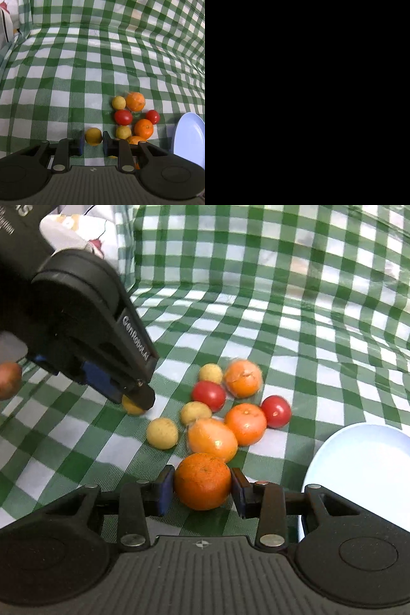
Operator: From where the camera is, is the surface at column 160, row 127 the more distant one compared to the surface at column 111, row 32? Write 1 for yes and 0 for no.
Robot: 0
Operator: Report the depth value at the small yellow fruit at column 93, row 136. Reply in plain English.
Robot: The distance from the camera to the small yellow fruit at column 93, row 136 comes out to 0.142 m.
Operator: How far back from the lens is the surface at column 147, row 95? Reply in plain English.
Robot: Seen from the camera, the surface at column 147, row 95 lies at a depth of 0.255 m.
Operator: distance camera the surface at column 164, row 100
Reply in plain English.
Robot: From the look of it, the surface at column 164, row 100 is 0.262 m from the camera.
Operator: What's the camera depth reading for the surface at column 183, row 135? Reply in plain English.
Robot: The camera is separated from the surface at column 183, row 135 by 0.231 m.
